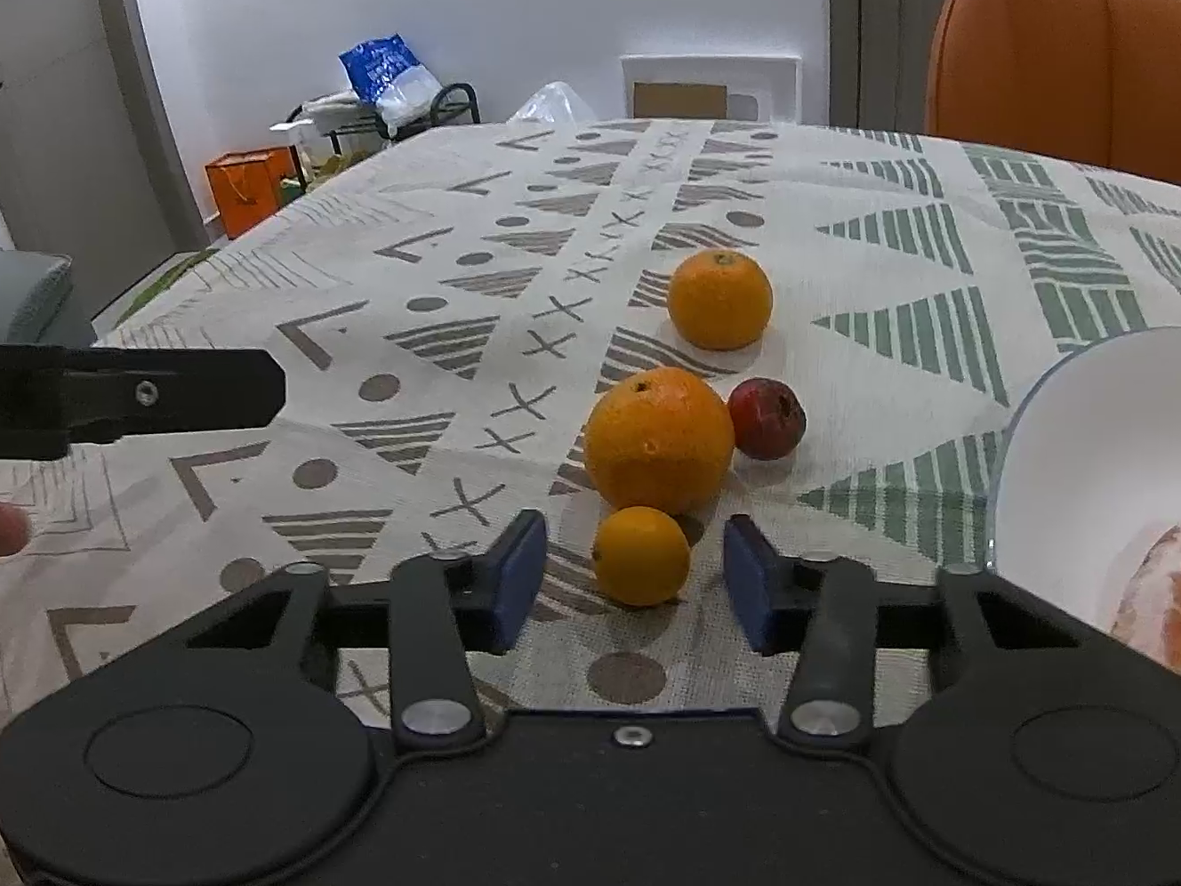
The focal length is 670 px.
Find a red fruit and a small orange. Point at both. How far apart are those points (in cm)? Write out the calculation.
Red fruit: at (770, 420), depth ~ 18.9 cm
Small orange: at (720, 292), depth ~ 23.1 cm
Offset across the image ~ 4.3 cm
Depth offset = 23.1 - 18.9 = 4.2 cm
Total distance = sqrt(offset across the image**2 + depth offset**2) = sqrt(4.3**2 + 4.2**2) = 6.0 cm
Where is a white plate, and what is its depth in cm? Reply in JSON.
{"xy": [1145, 432], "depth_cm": 15.6}
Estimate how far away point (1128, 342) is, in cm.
16.5
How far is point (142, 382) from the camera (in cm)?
11.5
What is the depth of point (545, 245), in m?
0.319
